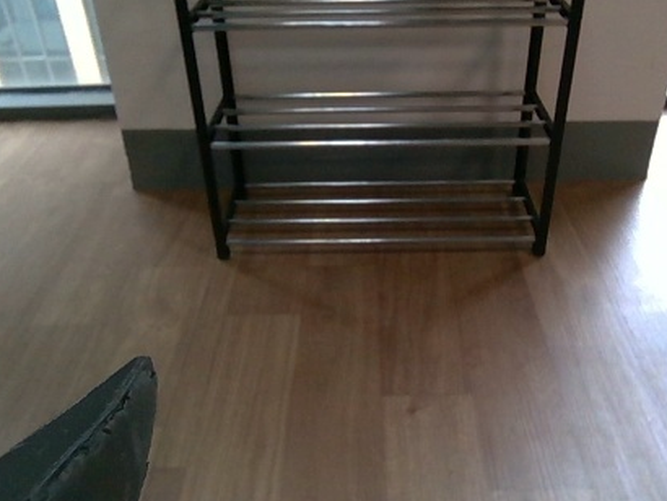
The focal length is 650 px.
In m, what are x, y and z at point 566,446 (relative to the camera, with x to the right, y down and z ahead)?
(0.259, 0.217, 0.706)

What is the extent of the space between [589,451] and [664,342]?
22.7 centimetres

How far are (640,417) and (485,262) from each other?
344mm

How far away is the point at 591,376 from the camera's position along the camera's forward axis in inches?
31.01

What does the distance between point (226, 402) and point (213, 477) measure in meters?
0.103

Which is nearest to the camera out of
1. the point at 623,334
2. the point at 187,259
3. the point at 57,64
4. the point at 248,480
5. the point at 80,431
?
the point at 80,431

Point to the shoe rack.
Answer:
(379,49)

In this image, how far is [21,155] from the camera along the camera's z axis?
140.7cm

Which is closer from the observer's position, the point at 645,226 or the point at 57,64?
the point at 645,226

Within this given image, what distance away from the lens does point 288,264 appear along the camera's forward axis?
1.020m

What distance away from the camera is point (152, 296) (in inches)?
37.88

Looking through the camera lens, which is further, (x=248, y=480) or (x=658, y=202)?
(x=658, y=202)

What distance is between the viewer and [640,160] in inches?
47.43

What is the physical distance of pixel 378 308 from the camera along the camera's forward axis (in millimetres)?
920

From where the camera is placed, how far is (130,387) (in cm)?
9.1

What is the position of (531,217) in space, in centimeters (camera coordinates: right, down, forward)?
(34.7, -5.9, 111.7)

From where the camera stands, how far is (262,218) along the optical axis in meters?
1.132

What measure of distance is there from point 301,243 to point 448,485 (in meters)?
0.487
